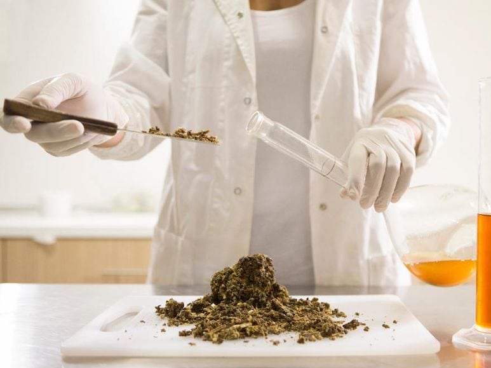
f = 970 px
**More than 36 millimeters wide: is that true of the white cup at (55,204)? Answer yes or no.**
Yes.

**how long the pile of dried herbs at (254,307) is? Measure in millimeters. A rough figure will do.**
I'd put the pile of dried herbs at (254,307) at 235 millimeters.

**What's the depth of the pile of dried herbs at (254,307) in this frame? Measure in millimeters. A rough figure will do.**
I'd say 1127 millimeters.

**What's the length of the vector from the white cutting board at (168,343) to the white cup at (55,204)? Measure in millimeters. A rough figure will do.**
They're about 1411 millimeters apart.

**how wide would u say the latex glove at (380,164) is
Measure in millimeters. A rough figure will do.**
It measures about 86 millimeters.

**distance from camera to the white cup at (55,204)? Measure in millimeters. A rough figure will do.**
Close to 2347 millimeters.

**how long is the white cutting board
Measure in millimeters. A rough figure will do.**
About 386 millimeters, I think.

